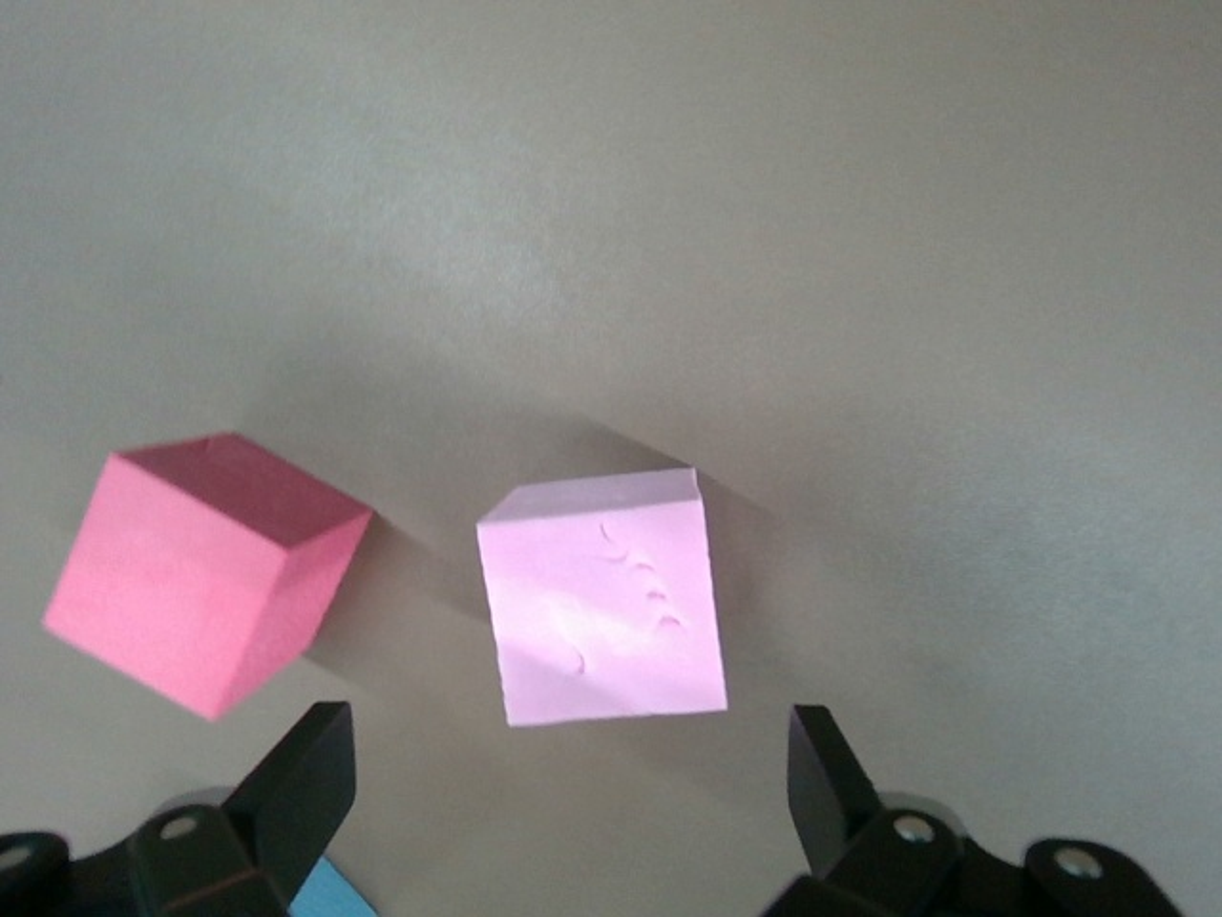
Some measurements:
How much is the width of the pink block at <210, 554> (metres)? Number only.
0.081
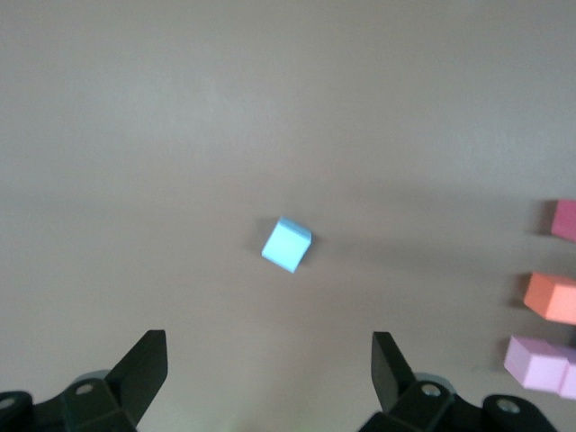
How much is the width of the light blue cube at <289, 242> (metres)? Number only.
0.061
